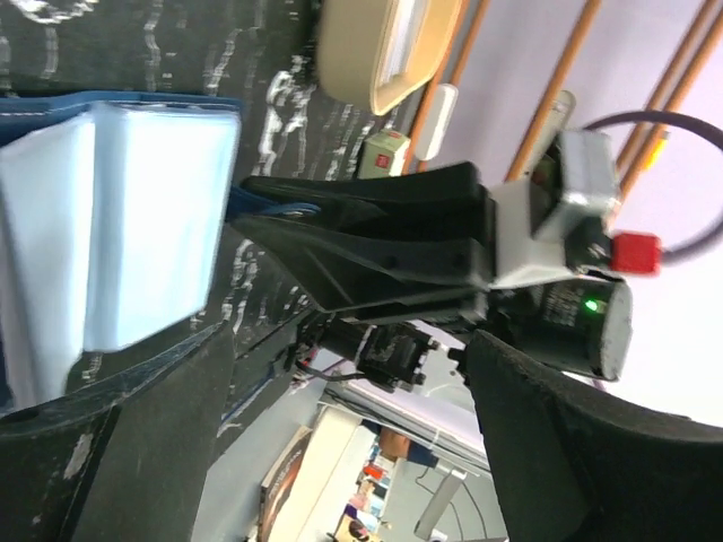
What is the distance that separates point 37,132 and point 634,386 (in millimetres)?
915

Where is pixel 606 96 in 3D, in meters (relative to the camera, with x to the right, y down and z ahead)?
(0.396, -0.278, 0.686)

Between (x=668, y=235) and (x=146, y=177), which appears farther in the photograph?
(x=668, y=235)

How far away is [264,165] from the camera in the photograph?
26.7cm

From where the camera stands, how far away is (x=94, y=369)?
0.197 metres

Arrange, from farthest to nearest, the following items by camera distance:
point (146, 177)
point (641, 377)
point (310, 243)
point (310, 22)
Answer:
point (641, 377)
point (310, 22)
point (310, 243)
point (146, 177)

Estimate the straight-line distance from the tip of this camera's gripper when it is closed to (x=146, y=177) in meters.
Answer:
0.089

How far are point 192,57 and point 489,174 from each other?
2.130 feet

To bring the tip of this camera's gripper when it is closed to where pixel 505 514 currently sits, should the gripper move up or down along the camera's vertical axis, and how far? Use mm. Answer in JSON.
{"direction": "down", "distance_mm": 39}

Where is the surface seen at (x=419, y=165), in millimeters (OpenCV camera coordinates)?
(107, -175, 715)

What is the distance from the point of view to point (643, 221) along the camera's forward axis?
71.5 centimetres

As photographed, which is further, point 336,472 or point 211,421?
point 336,472

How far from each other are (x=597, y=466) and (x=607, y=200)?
0.493ft

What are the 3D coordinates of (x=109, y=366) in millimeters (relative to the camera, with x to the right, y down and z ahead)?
(-114, 43, 206)

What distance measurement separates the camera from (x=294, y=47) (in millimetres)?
241

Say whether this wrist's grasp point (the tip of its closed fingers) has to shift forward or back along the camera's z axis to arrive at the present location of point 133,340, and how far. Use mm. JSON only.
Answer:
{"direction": "forward", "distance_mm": 36}

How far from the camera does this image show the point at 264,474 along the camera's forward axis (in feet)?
2.263

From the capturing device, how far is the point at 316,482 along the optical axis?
91.8 cm

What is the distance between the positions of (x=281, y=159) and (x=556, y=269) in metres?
0.177

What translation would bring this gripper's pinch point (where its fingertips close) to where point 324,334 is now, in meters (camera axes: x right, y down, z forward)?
(-0.035, 0.060, 0.429)

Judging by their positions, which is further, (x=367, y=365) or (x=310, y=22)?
(x=367, y=365)

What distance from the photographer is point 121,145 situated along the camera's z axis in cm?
14.1

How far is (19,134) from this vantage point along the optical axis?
4.61 inches

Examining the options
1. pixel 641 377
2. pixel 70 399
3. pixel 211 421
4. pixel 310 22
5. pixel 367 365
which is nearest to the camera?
pixel 70 399

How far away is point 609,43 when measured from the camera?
2.192ft

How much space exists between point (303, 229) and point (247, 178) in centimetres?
3.9

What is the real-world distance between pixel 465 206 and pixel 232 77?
0.129 metres
